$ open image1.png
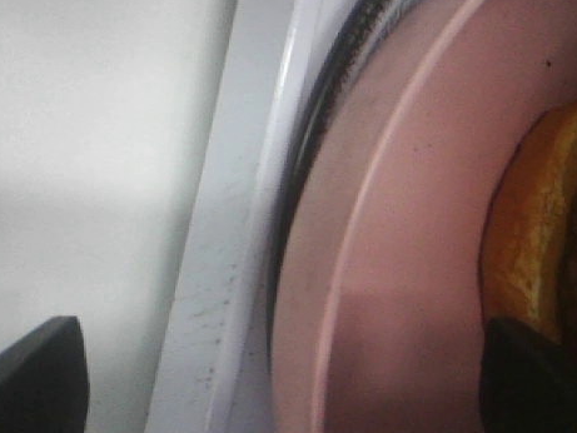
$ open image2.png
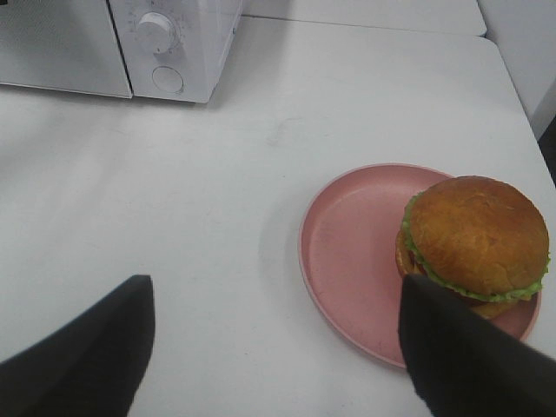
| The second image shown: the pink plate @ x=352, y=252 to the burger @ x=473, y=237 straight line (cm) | 12 |
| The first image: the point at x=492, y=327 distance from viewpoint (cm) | 12 |
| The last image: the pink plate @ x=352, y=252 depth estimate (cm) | 40 |
